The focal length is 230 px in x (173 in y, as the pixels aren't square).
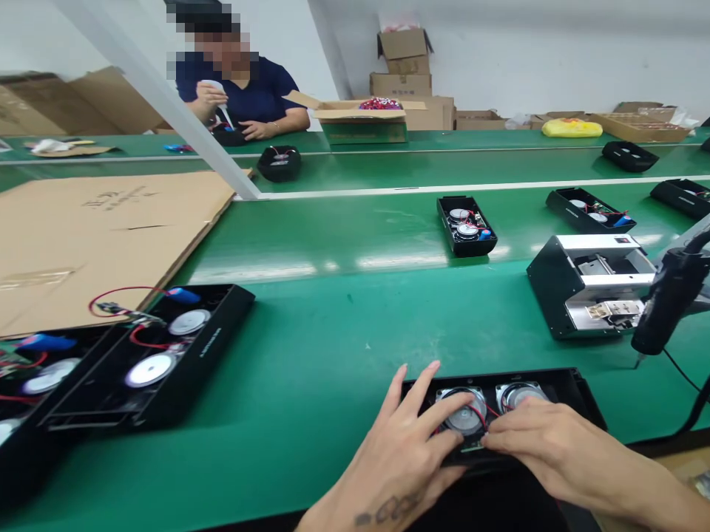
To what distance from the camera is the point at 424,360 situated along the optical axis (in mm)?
346

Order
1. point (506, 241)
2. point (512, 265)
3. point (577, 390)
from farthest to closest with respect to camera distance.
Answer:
1. point (506, 241)
2. point (512, 265)
3. point (577, 390)

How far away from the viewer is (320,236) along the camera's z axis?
0.64 metres

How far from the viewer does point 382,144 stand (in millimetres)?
1046

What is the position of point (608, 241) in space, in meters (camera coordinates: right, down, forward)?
(0.368, -0.050, 0.241)

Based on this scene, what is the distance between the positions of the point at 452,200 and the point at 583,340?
19.15 inches

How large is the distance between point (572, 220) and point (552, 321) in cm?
39.0

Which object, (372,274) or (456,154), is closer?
(372,274)

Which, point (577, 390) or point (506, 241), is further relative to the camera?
point (506, 241)

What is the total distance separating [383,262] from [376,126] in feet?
2.97

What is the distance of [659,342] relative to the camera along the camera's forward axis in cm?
17.9

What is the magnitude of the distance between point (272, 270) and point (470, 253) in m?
0.42

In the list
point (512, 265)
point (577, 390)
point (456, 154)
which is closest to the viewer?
point (577, 390)

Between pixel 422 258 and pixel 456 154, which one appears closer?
pixel 422 258

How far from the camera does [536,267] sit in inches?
13.61

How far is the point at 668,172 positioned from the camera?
721 millimetres

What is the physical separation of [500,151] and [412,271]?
967 millimetres

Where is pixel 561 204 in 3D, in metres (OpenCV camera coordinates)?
(0.524, -0.221, 0.469)

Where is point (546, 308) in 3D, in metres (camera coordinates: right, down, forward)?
(0.313, 0.098, 0.312)

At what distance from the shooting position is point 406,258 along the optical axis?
51.8 cm

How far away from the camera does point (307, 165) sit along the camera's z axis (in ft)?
3.90

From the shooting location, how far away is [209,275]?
2.080 ft

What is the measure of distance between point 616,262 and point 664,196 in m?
0.61
